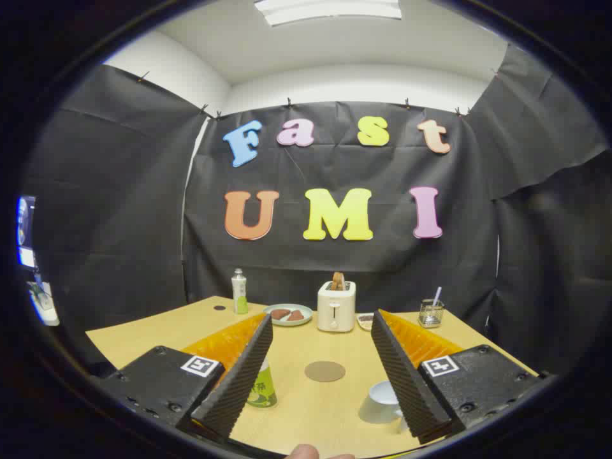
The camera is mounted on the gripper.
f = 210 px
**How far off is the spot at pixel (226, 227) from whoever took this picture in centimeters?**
102.7

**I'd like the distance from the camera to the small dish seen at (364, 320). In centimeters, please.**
64.1

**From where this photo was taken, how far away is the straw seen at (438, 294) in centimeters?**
59.8

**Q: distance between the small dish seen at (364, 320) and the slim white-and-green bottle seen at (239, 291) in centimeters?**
48.1

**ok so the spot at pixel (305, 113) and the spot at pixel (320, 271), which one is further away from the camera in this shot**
spot at pixel (305, 113)

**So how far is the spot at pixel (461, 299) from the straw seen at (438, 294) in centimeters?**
37.7

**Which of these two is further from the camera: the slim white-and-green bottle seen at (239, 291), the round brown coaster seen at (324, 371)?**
slim white-and-green bottle

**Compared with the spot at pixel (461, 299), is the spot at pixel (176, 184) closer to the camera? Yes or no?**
no

